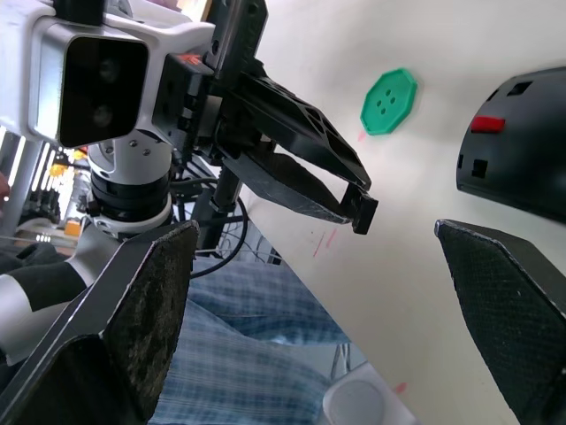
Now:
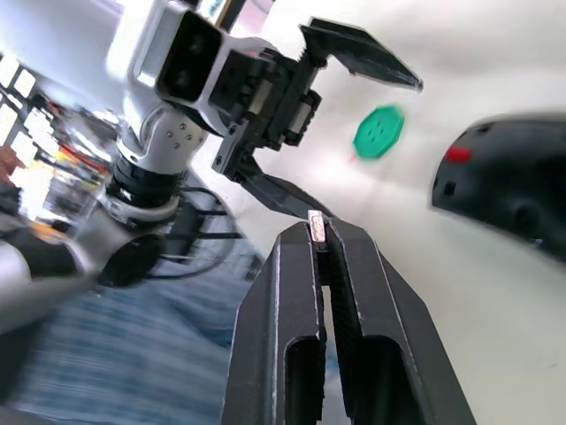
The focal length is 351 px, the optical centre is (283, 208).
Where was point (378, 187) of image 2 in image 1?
[394, 167]
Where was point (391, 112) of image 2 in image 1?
[401, 77]
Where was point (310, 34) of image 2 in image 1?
moved
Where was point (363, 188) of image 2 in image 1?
[379, 169]
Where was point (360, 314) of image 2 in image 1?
on the gripper
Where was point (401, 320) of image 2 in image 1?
on the gripper
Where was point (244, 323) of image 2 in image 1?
on the gripper
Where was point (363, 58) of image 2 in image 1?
moved
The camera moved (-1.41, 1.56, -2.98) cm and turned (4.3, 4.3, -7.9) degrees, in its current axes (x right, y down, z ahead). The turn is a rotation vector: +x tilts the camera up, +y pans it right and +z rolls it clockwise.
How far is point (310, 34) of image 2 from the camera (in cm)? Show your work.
Same point in image 1: it moved, so can't triangulate
Estimated depth ≈ 19.4 cm
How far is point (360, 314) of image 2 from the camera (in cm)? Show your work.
Same point in image 1: it moves with the camera, so can't triangulate
Estimated depth ≈ 6.2 cm
